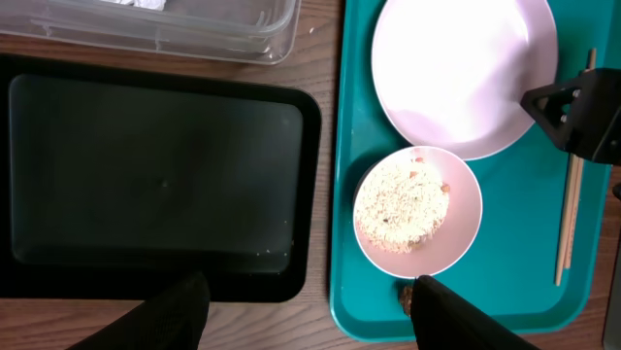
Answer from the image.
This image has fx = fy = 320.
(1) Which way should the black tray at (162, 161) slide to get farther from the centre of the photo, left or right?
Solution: Left.
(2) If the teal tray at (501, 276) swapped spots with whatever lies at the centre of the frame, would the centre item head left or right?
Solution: Right.
